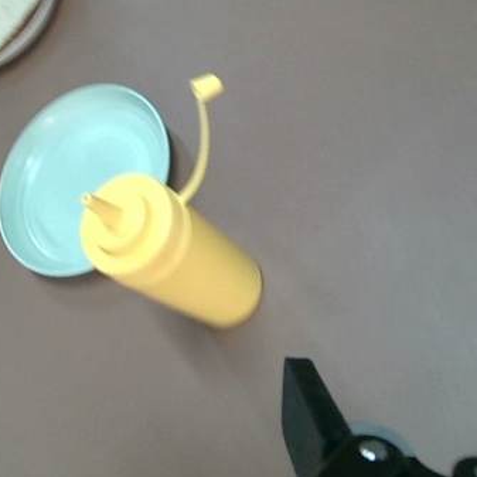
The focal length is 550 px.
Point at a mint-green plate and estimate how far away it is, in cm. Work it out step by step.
Position in the image: (98, 133)
Edge pixels: (13, 252), (143, 97)
Apparent size = sqrt((143 - 13)**2 + (252 - 97)**2) = 202 px
Actual size ~ 19.7 cm
Distance = focal length * actual size / apparent size = 550 * 19.7 / 202 = 53.6 cm
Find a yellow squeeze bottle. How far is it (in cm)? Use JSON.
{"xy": [146, 238], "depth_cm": 29.9}
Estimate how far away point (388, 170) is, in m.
0.422
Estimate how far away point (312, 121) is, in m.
0.470
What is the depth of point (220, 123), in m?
0.512
